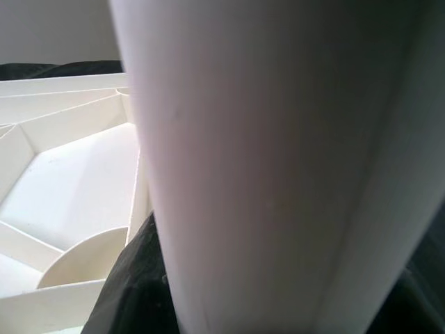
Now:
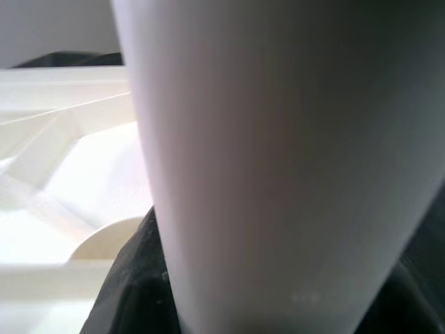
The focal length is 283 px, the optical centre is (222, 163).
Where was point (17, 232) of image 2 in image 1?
out of view
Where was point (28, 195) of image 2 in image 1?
out of view
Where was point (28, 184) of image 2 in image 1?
out of view
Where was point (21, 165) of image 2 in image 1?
out of view
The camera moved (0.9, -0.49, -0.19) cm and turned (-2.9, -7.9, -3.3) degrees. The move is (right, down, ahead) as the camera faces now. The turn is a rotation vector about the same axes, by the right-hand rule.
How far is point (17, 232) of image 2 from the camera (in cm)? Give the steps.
Same point in image 1: out of view, so can't triangulate
Estimated depth ≈ 16.8 cm
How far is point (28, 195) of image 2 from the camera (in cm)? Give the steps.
Same point in image 1: out of view, so can't triangulate
Estimated depth ≈ 19.9 cm
